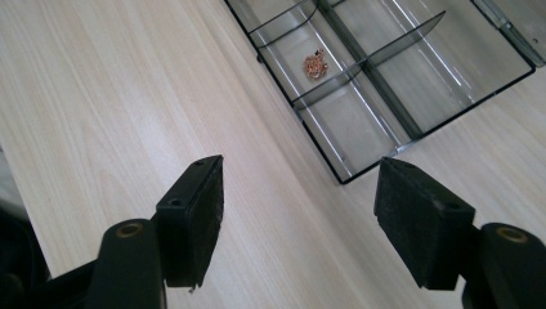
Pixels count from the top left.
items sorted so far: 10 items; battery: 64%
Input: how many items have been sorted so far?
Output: 10 items have been sorted so far.
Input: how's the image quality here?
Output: it's a bit soft and grainy, but the scene is still easy to make out.
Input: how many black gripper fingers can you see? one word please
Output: two
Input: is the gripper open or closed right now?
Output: it's open
